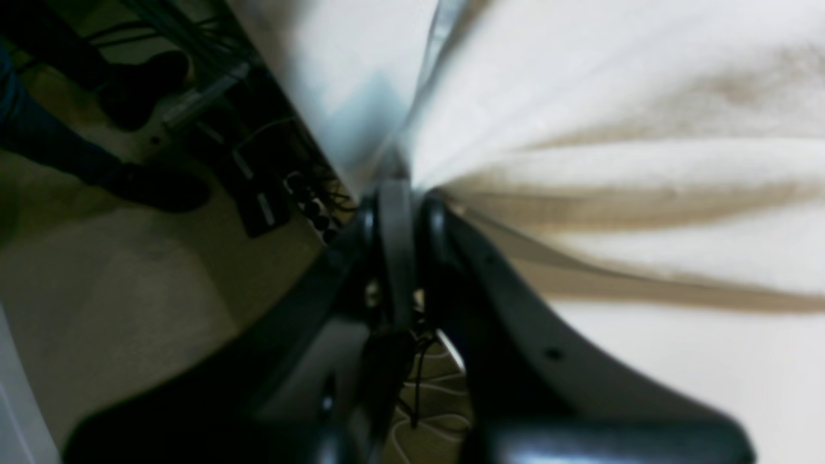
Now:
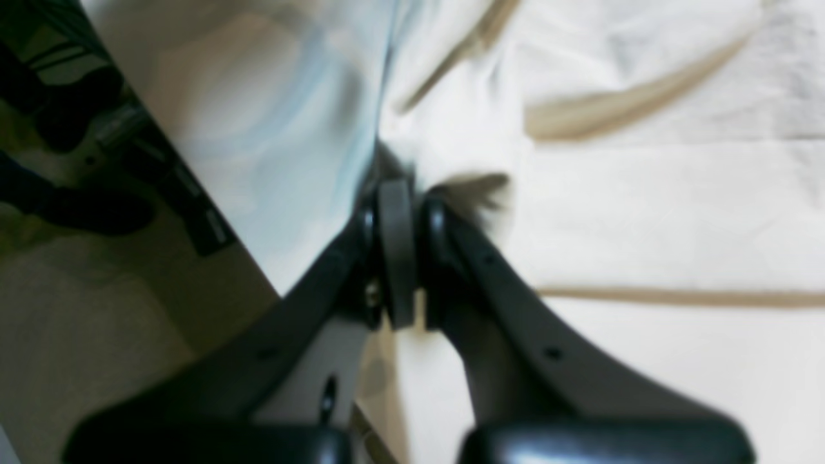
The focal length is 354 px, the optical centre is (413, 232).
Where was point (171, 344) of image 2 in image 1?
[218, 318]
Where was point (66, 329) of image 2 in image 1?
[124, 297]
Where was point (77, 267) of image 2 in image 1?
[138, 239]
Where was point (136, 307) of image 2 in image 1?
[188, 280]
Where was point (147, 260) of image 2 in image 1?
[201, 237]
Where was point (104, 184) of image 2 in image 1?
[166, 163]
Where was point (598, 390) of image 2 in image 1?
on the gripper
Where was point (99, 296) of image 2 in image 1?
[156, 268]
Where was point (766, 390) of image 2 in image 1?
out of view
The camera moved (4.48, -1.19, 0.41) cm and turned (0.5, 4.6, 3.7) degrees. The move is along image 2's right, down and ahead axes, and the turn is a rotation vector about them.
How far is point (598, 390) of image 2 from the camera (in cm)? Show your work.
In image 1: it moves with the camera, so can't triangulate
Estimated depth ≈ 5.0 cm
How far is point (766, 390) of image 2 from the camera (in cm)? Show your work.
In image 1: out of view, so can't triangulate
Estimated depth ≈ 14.8 cm
